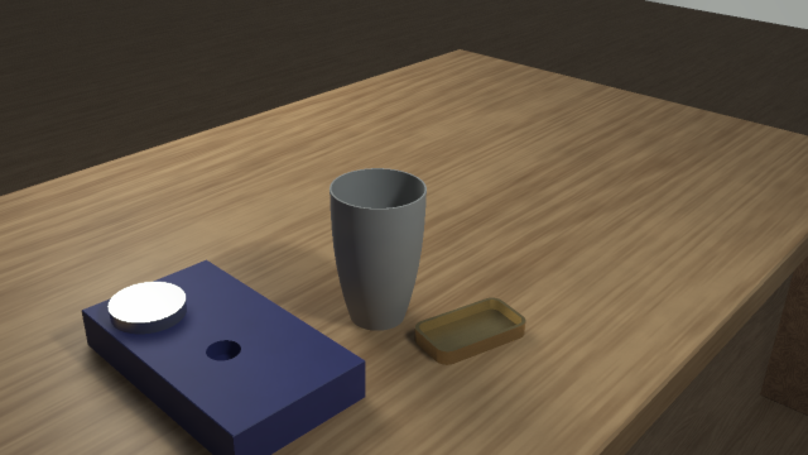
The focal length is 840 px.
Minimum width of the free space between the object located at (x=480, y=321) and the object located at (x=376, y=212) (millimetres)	14
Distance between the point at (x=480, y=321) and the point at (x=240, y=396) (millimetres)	188
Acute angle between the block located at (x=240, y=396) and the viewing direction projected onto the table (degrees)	46
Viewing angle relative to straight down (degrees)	62
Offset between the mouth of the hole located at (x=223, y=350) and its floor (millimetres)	11
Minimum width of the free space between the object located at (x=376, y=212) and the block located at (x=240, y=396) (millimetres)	41
